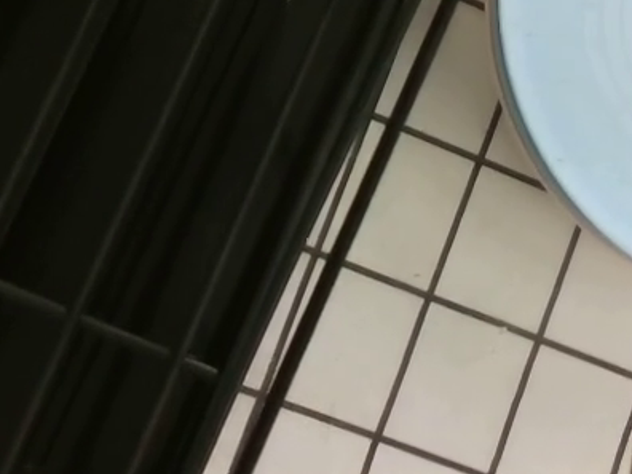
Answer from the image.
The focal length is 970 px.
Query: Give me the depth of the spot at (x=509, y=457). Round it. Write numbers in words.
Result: thirty-three centimetres
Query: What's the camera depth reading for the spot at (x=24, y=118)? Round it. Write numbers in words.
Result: thirty centimetres
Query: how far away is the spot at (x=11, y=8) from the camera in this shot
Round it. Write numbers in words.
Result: thirty centimetres
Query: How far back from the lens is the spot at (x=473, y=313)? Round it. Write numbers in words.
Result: thirty-three centimetres
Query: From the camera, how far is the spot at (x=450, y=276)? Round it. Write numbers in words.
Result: thirty-three centimetres
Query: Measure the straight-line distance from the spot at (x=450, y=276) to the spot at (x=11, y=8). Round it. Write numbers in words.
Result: sixteen centimetres
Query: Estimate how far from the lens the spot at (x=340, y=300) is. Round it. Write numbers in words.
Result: thirty-two centimetres
